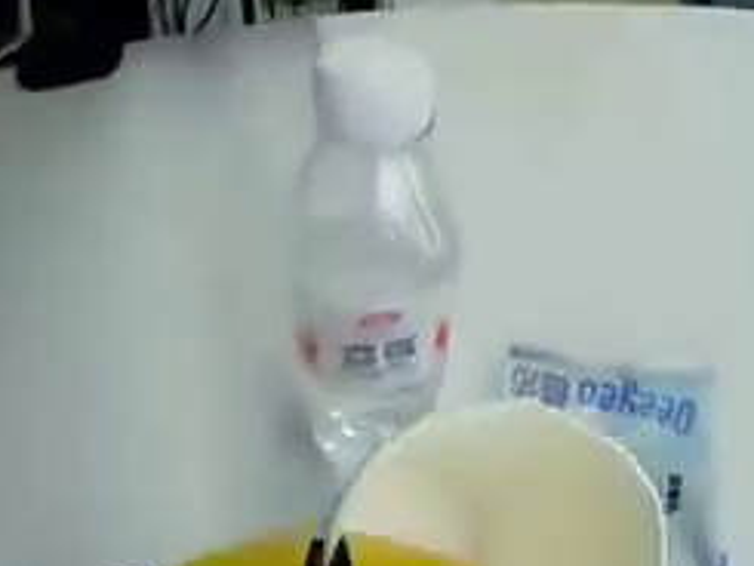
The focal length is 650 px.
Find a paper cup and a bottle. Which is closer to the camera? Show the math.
Paper cup: pixel (509, 487), depth: about 11.7 cm
Bottle: pixel (370, 210), depth: about 18.4 cm
Compare the depths: 11.7 < 18.4
Closer: paper cup
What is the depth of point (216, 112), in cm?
48.1
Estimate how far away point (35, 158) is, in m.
0.450
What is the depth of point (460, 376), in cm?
30.2
